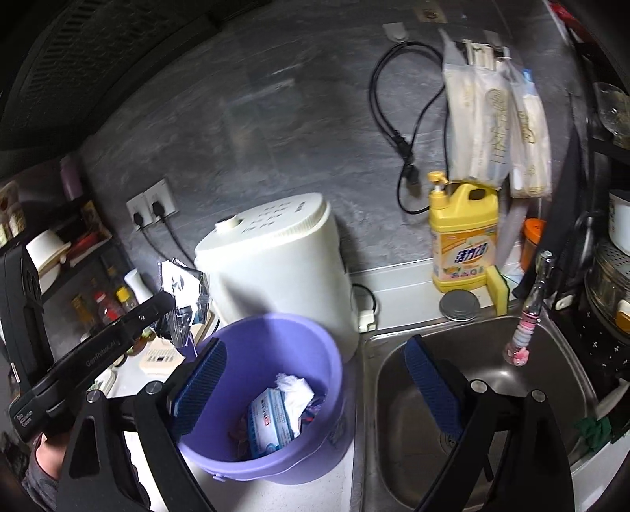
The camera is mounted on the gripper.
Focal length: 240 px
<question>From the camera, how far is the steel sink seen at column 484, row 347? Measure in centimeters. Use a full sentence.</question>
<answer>The camera sees the steel sink seen at column 484, row 347 at a depth of 34.9 centimeters.</answer>
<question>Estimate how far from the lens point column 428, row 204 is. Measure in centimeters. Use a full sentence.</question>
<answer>Looking through the camera, point column 428, row 204 is about 43.4 centimeters away.</answer>
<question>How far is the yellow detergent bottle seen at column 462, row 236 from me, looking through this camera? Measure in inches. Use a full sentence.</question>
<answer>The yellow detergent bottle seen at column 462, row 236 lies at roughly 14.8 inches from the camera.</answer>
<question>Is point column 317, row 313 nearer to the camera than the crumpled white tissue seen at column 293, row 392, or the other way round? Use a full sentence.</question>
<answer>Comparing the crumpled white tissue seen at column 293, row 392 and point column 317, row 313, the smaller distance from the camera belongs to the crumpled white tissue seen at column 293, row 392.</answer>
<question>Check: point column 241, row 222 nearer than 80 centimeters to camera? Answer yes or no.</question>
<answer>yes</answer>
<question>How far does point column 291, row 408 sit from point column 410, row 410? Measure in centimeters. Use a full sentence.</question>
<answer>Point column 410, row 410 and point column 291, row 408 sit about 19.0 centimeters from each other.</answer>
